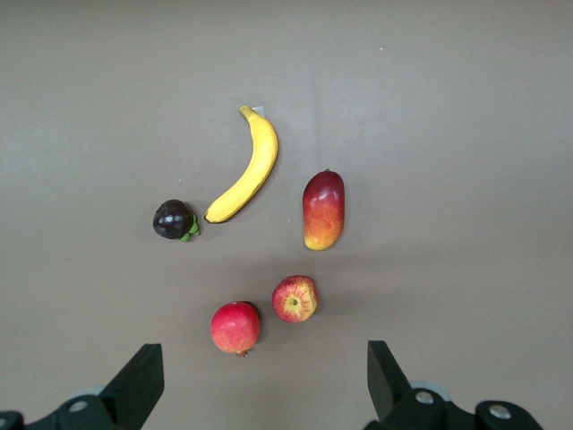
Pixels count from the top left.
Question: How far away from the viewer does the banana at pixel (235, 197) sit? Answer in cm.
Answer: 53.4

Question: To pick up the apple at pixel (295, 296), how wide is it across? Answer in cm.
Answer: 6.9

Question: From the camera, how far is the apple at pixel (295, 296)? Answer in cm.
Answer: 51.6

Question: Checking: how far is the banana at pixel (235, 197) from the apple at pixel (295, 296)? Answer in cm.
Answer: 17.4

